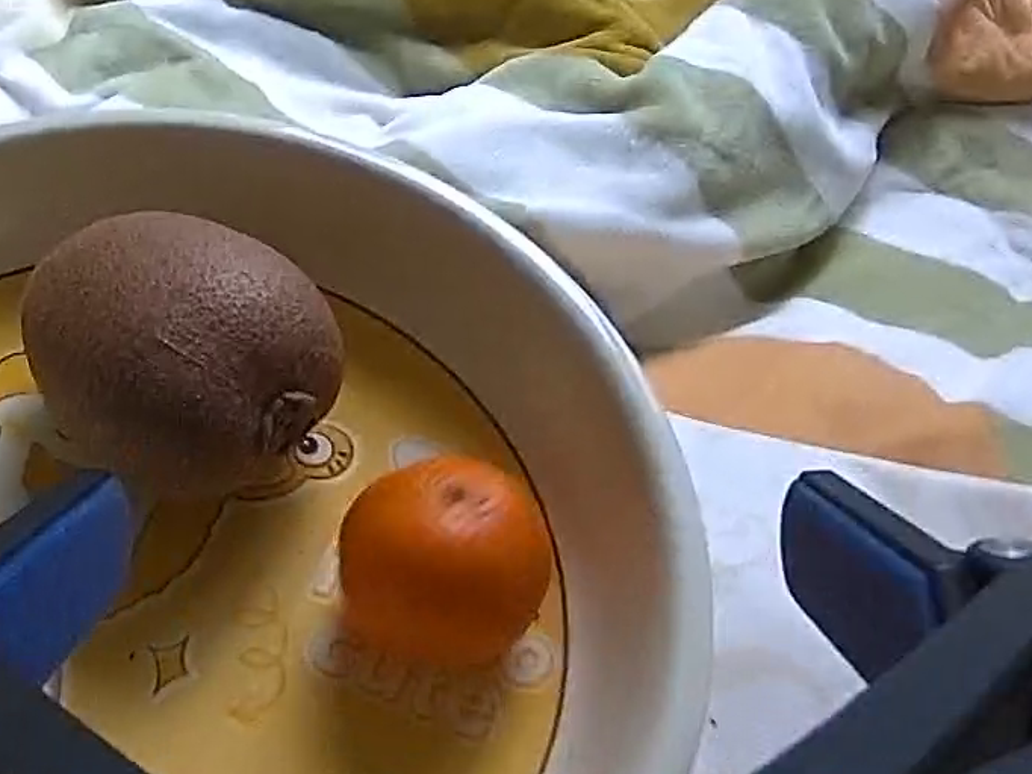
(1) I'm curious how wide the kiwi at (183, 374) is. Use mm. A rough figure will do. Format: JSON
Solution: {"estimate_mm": 57}
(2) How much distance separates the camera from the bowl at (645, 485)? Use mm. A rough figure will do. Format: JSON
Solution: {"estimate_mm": 180}
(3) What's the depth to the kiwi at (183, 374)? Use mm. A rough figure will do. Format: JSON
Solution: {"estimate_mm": 177}
